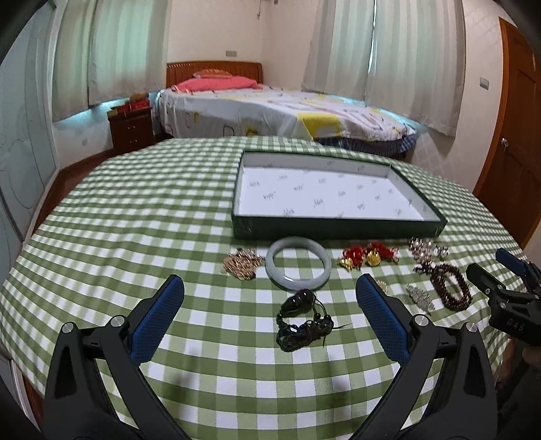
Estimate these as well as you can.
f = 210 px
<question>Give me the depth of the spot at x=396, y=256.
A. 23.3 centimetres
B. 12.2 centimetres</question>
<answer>A</answer>
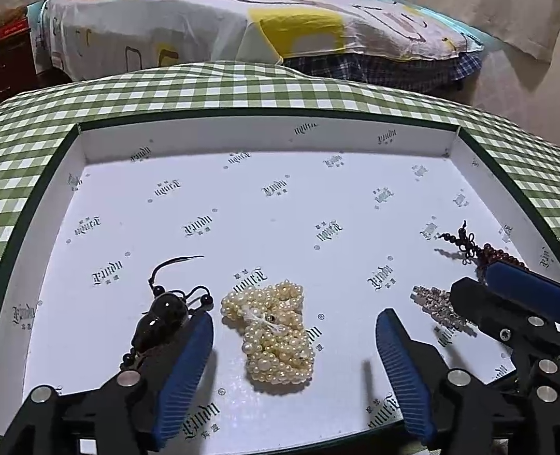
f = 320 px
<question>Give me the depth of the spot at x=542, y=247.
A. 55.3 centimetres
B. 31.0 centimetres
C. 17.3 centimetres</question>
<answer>C</answer>
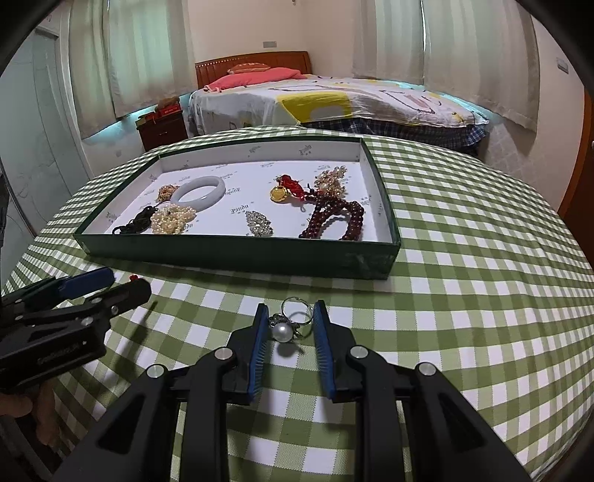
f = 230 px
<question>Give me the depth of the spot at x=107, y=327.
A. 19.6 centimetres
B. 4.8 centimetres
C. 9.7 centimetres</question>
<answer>C</answer>
